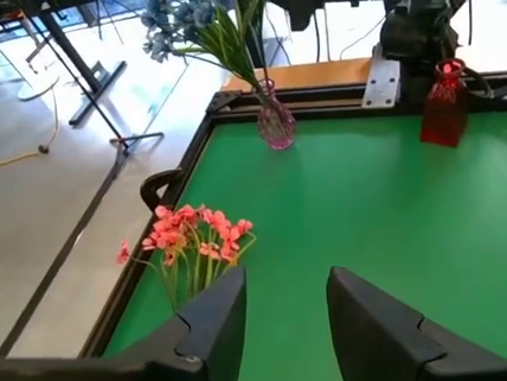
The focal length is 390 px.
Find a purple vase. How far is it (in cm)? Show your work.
Pixel: (276, 120)
Edges: (258, 116), (290, 112)
Size in pixels = sqrt((290 - 258)^2 + (116 - 112)^2) = 32 px
Physical size: about 5.0 cm
Distance = focal length * physical size / size in pixels = 390 * 5.0 / 32 = 60.9 cm
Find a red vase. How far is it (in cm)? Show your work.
Pixel: (444, 119)
Edges: (441, 144), (455, 58)
Size in pixels = sqrt((455 - 441)^2 + (144 - 58)^2) = 87 px
Physical size: about 11.1 cm
Distance = focal length * physical size / size in pixels = 390 * 11.1 / 87 = 49.8 cm
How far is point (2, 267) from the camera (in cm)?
202.7
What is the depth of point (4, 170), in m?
2.658
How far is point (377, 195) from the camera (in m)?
0.521
